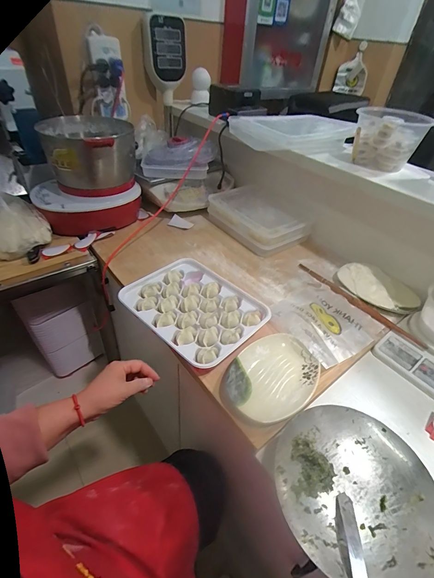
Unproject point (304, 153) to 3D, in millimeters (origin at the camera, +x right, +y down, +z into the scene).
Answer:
(222, -344, 748)

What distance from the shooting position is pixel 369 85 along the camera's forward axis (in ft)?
6.027

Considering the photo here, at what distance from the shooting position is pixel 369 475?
1.475ft

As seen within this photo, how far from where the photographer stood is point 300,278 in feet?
2.595

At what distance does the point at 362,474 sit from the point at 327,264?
0.540 metres

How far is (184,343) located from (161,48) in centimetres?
95.0

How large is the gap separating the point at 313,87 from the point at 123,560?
2346 millimetres

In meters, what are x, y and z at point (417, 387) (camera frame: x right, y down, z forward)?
(0.391, 0.193, 0.575)

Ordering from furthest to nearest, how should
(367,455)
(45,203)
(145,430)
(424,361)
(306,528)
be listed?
1. (145,430)
2. (45,203)
3. (424,361)
4. (367,455)
5. (306,528)

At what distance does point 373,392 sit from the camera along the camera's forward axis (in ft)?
1.884

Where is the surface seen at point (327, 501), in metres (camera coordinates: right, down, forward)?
(0.158, 0.305, 0.422)

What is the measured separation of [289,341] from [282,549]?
1.999 feet

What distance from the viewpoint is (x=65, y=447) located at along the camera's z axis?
114.3cm

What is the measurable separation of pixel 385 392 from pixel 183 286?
0.474m

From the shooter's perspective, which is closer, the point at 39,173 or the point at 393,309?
the point at 393,309

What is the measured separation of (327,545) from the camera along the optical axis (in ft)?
1.229

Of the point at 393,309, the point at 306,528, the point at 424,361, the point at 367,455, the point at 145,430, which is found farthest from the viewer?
the point at 145,430

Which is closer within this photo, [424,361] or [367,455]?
[367,455]

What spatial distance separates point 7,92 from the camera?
777 mm

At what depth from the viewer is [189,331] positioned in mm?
578

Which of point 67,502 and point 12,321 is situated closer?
point 67,502

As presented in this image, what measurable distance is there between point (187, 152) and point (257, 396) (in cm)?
80.1

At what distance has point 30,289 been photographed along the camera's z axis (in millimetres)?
743
